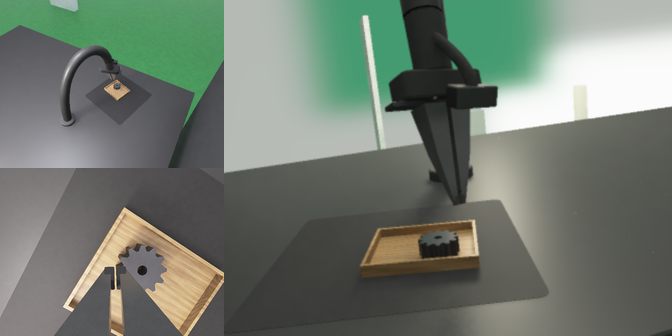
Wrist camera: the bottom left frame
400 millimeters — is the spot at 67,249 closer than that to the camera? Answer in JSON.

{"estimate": true}

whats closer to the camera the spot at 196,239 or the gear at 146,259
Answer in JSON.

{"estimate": "gear at 146,259"}

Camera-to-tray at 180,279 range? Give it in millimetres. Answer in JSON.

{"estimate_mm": 180}

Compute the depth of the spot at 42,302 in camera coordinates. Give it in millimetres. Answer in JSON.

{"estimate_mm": 177}

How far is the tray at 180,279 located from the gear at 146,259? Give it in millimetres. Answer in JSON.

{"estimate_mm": 56}

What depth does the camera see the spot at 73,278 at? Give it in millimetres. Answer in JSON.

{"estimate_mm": 176}

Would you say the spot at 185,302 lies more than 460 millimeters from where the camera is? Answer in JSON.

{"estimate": false}

